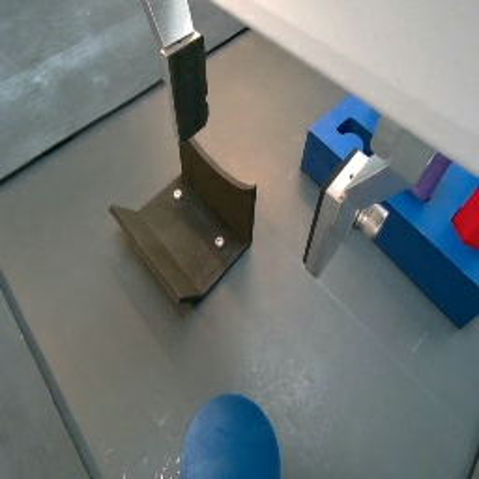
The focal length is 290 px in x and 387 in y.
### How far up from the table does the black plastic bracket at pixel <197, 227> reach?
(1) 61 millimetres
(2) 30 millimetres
1

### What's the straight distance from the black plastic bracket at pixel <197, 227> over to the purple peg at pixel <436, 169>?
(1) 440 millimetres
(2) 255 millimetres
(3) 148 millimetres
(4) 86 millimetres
2

